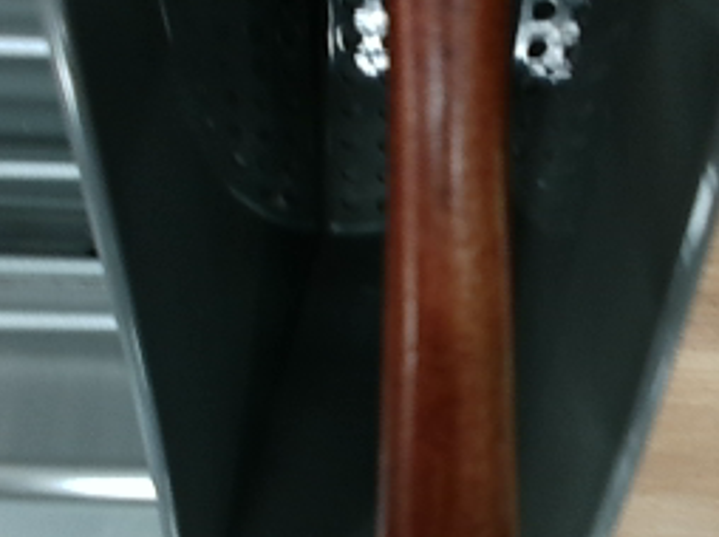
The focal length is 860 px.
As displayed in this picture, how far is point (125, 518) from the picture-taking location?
16.7 centimetres

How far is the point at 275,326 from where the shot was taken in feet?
0.532

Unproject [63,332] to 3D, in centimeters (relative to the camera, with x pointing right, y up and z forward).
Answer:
(-6.3, -1.4, 18.7)

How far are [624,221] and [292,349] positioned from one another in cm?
9.7

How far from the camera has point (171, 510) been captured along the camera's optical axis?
0.109 m

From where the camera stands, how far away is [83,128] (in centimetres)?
7.5

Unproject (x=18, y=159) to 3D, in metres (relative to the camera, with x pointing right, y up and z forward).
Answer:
(-0.084, 0.027, 0.215)

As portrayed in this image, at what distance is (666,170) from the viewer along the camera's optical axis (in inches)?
3.06

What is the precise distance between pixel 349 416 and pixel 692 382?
188mm

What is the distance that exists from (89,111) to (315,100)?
0.110 metres

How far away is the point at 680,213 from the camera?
7.4cm

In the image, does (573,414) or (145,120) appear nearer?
(145,120)

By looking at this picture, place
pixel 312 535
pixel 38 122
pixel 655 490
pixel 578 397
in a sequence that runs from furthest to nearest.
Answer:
1. pixel 655 490
2. pixel 38 122
3. pixel 312 535
4. pixel 578 397

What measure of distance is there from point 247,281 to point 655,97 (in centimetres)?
7.4

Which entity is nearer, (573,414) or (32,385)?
(573,414)

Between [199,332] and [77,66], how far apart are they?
4.8 cm

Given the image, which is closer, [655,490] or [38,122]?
[38,122]

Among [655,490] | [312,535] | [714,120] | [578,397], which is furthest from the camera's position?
[655,490]

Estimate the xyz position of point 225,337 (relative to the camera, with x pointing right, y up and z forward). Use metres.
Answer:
(-0.020, -0.010, 0.126)

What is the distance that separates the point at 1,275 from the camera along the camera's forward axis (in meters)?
0.204

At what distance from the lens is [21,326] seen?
187mm

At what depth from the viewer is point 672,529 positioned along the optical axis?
1.197 feet

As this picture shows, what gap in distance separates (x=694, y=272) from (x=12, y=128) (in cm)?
18.3
